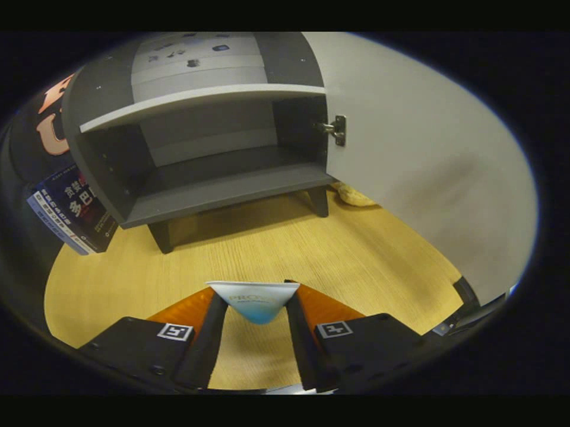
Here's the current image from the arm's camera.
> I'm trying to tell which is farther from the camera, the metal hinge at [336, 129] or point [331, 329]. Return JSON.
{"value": "metal hinge at [336, 129]"}
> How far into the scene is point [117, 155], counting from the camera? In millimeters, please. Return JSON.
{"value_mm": 259}
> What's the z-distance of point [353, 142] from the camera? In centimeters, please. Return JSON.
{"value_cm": 30.8}
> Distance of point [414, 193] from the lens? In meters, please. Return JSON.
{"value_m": 0.237}
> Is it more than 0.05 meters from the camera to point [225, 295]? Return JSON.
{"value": true}
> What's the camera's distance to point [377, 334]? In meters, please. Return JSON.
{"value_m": 0.064}
